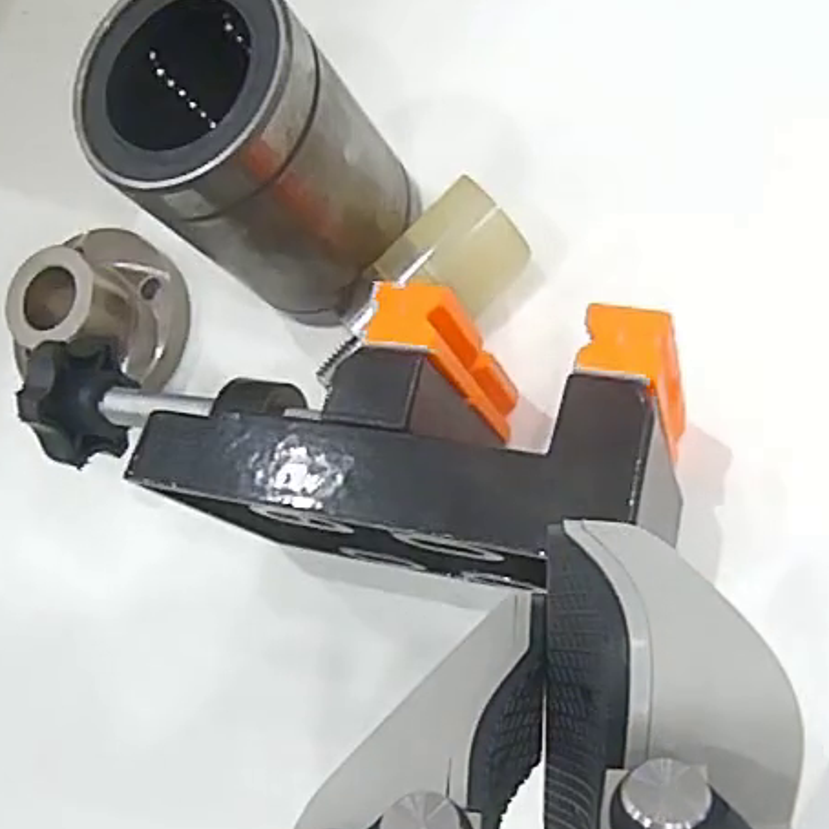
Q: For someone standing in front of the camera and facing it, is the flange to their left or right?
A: Right
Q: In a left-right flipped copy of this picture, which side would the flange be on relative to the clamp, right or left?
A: Right
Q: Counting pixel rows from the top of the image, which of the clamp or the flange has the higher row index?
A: The clamp
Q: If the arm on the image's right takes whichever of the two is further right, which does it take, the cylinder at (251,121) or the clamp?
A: The clamp
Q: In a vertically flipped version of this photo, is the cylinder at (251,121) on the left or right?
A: Left
